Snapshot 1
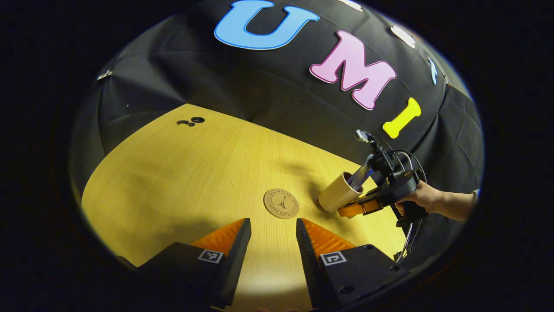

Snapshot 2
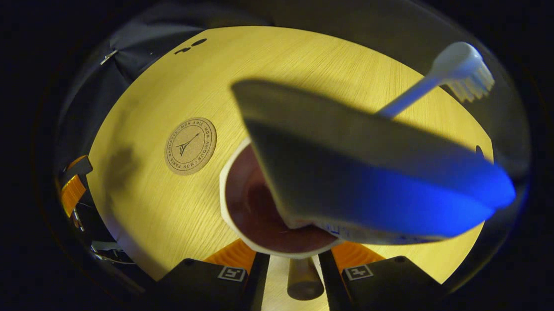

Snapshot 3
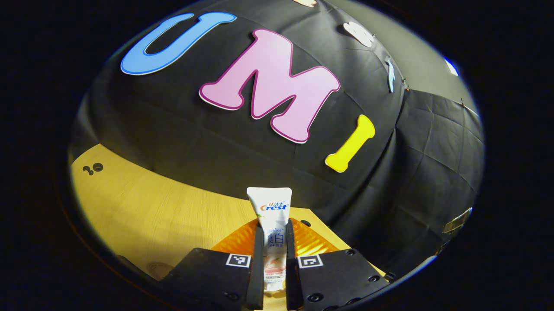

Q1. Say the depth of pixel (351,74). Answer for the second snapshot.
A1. approx. 21.1 cm

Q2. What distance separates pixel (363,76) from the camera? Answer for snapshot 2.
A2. approx. 20.8 cm

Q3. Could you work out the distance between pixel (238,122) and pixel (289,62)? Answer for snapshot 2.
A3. approx. 15.5 cm

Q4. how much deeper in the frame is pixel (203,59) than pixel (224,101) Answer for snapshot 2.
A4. approx. 6.4 cm

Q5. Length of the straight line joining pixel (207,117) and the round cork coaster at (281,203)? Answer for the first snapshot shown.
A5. approx. 45.4 cm

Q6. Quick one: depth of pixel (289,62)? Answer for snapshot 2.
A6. approx. 23.3 cm

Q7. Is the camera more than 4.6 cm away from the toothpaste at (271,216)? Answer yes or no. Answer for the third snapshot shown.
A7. yes

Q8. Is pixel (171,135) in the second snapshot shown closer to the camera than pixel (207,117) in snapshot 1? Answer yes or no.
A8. yes

